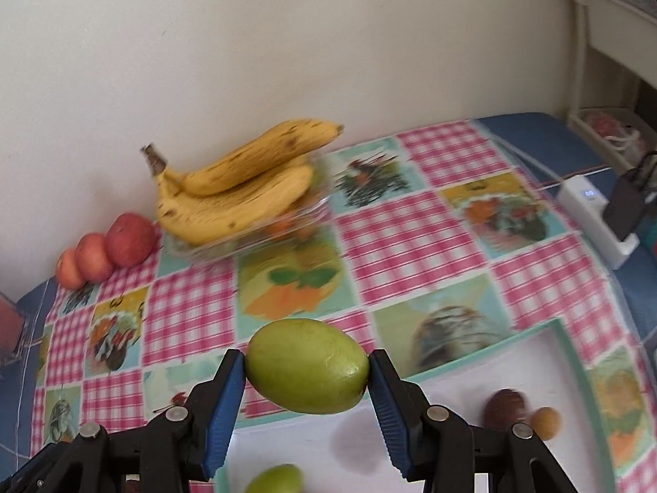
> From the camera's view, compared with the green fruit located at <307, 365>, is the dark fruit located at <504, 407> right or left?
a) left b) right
b)
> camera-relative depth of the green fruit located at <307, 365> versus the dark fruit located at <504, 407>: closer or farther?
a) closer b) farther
a)
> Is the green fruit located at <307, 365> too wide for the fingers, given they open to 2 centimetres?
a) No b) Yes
b)
